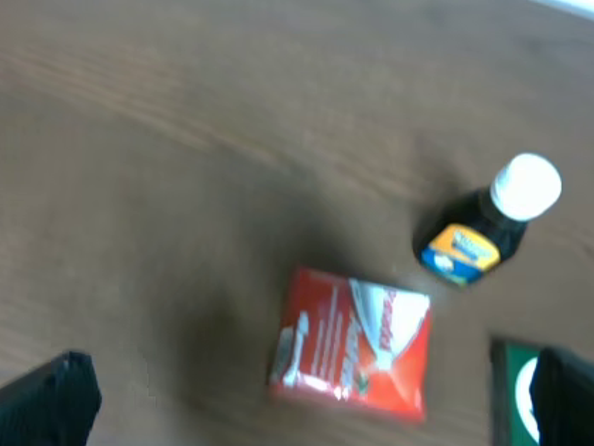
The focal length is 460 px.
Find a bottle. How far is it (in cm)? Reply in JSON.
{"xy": [467, 242], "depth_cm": 27.9}
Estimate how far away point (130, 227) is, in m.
0.303
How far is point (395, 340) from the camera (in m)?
0.262
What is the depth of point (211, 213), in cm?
31.8
